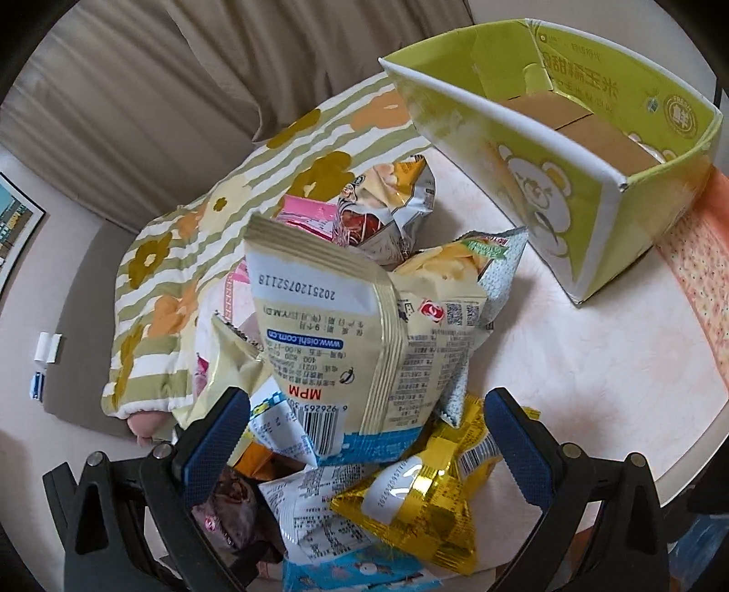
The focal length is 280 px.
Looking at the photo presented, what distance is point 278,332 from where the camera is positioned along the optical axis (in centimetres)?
9.2

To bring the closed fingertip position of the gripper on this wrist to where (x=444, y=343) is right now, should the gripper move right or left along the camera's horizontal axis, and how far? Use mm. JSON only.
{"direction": "right", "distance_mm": 33}

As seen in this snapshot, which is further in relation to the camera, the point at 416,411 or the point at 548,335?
the point at 548,335

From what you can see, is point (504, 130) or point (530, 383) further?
point (530, 383)

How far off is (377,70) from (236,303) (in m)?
1.319

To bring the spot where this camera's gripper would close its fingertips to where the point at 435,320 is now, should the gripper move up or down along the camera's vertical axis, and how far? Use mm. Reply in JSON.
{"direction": "up", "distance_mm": 32}

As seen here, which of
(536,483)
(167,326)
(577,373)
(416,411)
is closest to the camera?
(536,483)

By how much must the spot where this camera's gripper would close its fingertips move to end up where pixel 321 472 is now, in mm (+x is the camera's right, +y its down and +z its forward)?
(-32, 73, 37)

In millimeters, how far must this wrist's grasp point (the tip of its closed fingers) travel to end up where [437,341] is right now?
40

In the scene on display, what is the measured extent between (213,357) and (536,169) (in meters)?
0.223

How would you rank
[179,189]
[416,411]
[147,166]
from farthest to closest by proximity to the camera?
1. [179,189]
2. [147,166]
3. [416,411]

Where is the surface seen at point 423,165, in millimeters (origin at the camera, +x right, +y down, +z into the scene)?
(42, -107, 183)

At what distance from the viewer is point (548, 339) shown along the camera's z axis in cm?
17.0

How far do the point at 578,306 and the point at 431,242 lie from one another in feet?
0.463

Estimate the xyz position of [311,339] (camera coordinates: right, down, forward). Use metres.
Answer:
(-0.019, 0.010, 0.094)

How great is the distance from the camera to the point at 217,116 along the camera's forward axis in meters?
0.953

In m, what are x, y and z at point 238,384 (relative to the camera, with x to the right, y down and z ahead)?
(-0.079, 0.045, 0.155)

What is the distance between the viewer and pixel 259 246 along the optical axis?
86mm

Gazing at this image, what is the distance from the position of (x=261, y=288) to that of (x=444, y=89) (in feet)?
0.590

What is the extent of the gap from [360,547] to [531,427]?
0.124 meters

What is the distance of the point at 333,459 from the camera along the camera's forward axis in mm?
107

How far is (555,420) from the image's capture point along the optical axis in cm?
14.7

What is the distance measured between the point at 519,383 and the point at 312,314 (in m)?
0.153

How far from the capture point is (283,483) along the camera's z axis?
169 mm

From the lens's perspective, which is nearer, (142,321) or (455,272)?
(455,272)

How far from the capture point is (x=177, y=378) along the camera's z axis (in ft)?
2.009

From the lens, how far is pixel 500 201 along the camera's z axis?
21.0 centimetres
